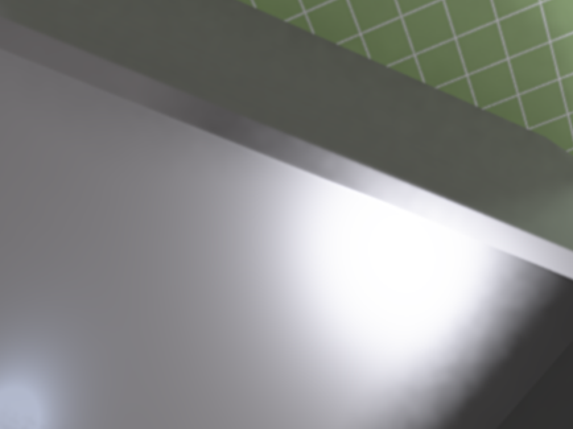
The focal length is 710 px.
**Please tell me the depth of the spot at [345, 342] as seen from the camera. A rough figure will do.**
about 224 millimetres

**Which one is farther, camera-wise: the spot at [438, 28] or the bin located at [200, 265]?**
the bin located at [200, 265]

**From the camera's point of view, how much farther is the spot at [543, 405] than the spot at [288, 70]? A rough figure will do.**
about 85 millimetres

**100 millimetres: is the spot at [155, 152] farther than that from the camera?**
yes

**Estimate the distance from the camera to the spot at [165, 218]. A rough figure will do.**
about 199 millimetres

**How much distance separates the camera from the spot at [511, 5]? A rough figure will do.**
about 175 millimetres

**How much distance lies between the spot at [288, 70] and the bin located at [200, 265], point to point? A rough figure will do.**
about 83 millimetres

